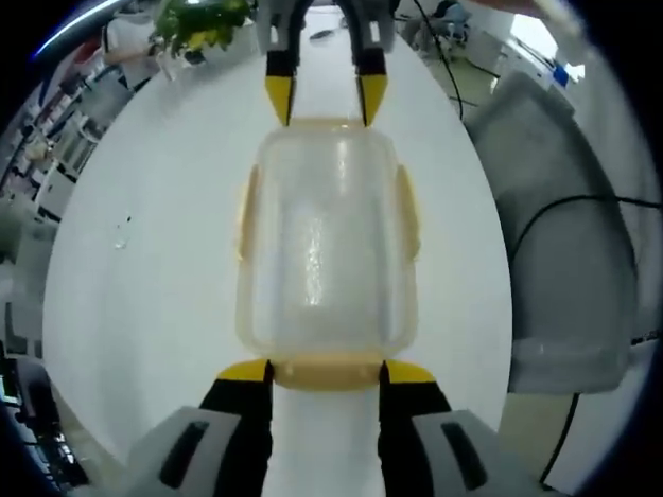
- Is pixel x=452, y=312 in front of pixel x=273, y=89, as seen from the camera?
- Nope
- Next: pixel x=178, y=298 or pixel x=297, y=401, which is closer to the camera?
- Pixel x=297, y=401
- Which sits in front relative to the camera, pixel x=298, y=370 or pixel x=387, y=104?
- Pixel x=298, y=370
- How far are pixel x=174, y=163 and pixel x=297, y=401 from each other, in meters?
- 0.407 m
- Can you estimate how far pixel x=178, y=298 is from pixel x=452, y=312, in meters?
- 0.318 m
- Can you tell how far pixel x=174, y=163 is from the camera, in meters?
- 0.303 m
- What is the true 3D distance from pixel x=298, y=370 to pixel x=387, y=104, in meters?
- 0.399 m
